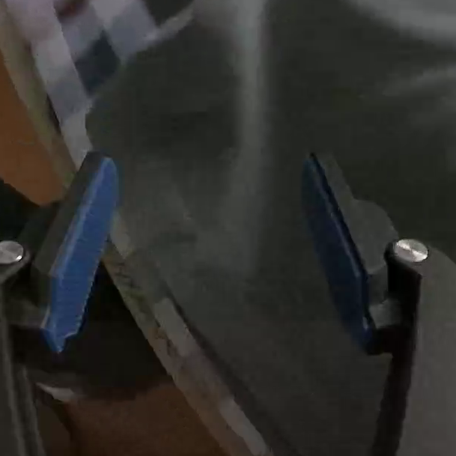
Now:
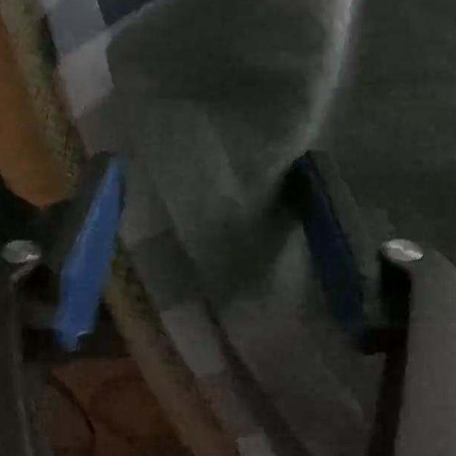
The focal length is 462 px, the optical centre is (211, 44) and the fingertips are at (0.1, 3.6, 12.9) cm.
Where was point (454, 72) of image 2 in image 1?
[355, 85]
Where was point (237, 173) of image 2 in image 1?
[189, 205]
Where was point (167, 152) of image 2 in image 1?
[134, 195]
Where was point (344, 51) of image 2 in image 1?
[258, 88]
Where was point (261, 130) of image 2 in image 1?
[205, 166]
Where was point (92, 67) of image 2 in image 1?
[78, 134]
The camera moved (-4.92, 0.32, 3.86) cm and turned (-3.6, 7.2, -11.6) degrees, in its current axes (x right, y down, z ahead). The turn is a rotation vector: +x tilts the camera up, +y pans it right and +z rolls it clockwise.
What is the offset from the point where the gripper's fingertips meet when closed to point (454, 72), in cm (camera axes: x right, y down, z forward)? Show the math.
In image 1: (355, 85)
Lens distortion: too large to triangulate
Estimated depth ≈ 13.0 cm
Right of the camera ≈ 7.6 cm
Down from the camera ≈ 0.9 cm
From the fingertips = (right, down, depth) - fingertips = (7.6, 0.9, 13.0) - (0.1, 3.6, 12.9) = (7.5, -2.7, 0.1) cm
Between the fingers? no
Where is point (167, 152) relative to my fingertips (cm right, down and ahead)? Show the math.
In image 1: (134, 195)
Lens distortion: small
Without the rotation = (134, 195) rotated by (3.6, -7.2, 11.6) degrees = (48, 143)
Parallax in x = 48 - 167 = -119 px
Pixels from centre = 48 - 211 = -163 px
Depth = (focal length * move right - pixels from centre * move ahead) / parallax = (462 * (-4.92) - (-163) * 3.86) / (-119) = (-2273.04 - (-629.18)) / (-119) = -1643.86 / (-119) = 13.8 cm
Right of the camera = (x - centre x) * depth / focal length = (167 - 211) * 13.8 / 462 = -1.3 cm
Down from the camera = (y - centre y) * depth / focal length = (152 - 44) * 13.8 / 462 = 3.2 cm
From the fingertips = (right, down, depth) - fingertips = (-1.3, 3.2, 13.8) - (0.1, 3.6, 12.9) = (-1.4, -0.4, 0.9) cm
Between the fingers? maybe
